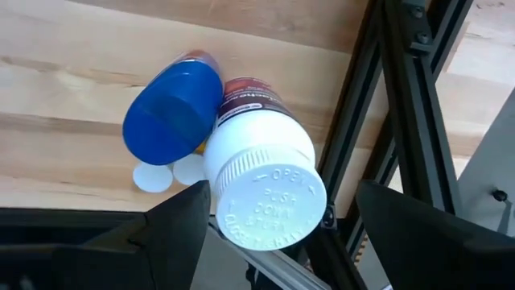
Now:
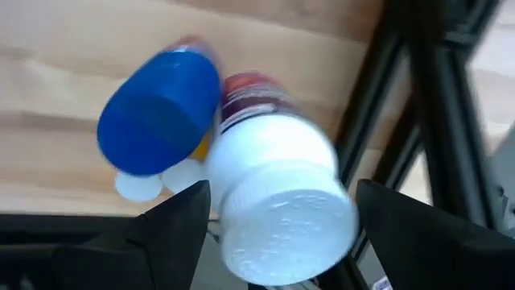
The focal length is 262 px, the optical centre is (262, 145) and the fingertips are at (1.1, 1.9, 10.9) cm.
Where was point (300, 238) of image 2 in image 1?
[280, 207]
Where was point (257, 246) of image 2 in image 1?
[244, 212]
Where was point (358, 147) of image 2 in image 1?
[347, 146]
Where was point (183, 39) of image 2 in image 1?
[190, 51]
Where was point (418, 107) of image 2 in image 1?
[392, 107]
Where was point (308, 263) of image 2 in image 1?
[288, 229]
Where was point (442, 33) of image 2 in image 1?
[408, 43]
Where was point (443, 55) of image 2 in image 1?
[410, 62]
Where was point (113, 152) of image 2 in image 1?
[135, 146]
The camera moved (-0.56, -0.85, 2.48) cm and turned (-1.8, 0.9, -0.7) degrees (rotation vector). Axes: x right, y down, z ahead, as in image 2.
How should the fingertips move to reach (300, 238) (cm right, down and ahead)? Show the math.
In image 1: (280, 207)
Lens distortion: small
Corrected for the turn = (280, 207) rotated by (1.8, -0.9, 0.7) degrees = (275, 199)
Parallax in y = 199 - 238 = -39 px
Pixels from centre = 199 - 145 = 54 px
Depth = (focal length * move down - pixels from centre * move ahead) / parallax = (262 * (-0.85) - 54 * 2.48) / (-39) = (-222.7 - 133.92) / (-39) = -356.62 / (-39) = 9.1 cm
Right of the camera = (x - centre x) * depth / focal length = (300 - 262) * 9.1 / 262 = 1.3 cm
Down from the camera = (y - centre y) * depth / focal length = (238 - 145) * 9.1 / 262 = 3.2 cm
Offset = (right, down, depth) - fingertips = (1.3, 3.2, 9.1) - (1.1, 1.9, 10.9) = (0.2, 1.3, -1.8) cm
Between the fingers? yes
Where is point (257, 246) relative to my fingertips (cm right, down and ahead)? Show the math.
In image 1: (244, 212)
Lens distortion: small
Corrected for the turn = (244, 212) rotated by (1.8, -0.9, 0.7) degrees = (239, 203)
Parallax in y = 203 - 246 = -43 px
Pixels from centre = 203 - 145 = 58 px
Depth = (focal length * move down - pixels from centre * move ahead) / parallax = (262 * (-0.85) - 58 * 2.48) / (-43) = (-222.7 - 143.84) / (-43) = -366.54 / (-43) = 8.5 cm
Right of the camera = (x - centre x) * depth / focal length = (257 - 262) * 8.5 / 262 = -0.2 cm
Down from the camera = (y - centre y) * depth / focal length = (246 - 145) * 8.5 / 262 = 3.3 cm
Offset = (right, down, depth) - fingertips = (-0.2, 3.3, 8.5) - (1.1, 1.9, 10.9) = (-1.3, 1.4, -2.4) cm
Between the fingers? maybe
